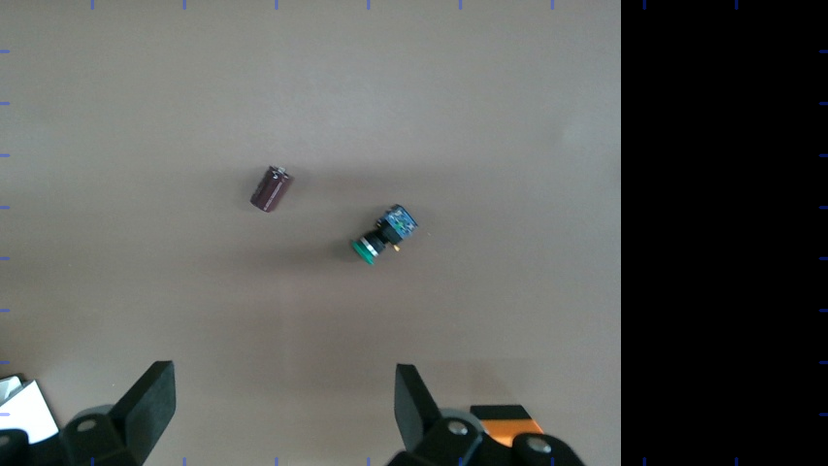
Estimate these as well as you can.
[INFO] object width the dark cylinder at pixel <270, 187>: 32 millimetres
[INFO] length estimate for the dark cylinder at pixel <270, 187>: 56 millimetres
